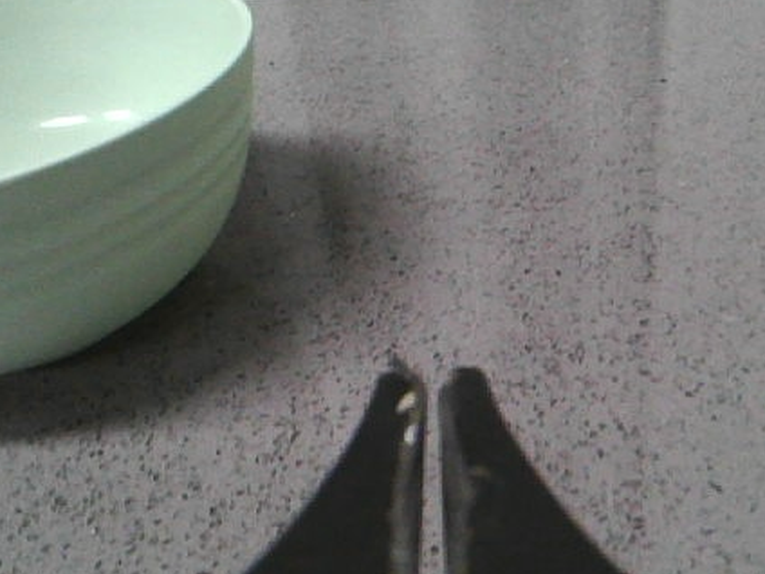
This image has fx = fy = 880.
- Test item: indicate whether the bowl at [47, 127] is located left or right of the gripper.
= left
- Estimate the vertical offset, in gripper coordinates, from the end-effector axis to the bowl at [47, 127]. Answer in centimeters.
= down 3.9
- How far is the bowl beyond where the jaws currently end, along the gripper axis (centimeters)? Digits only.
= 27.6
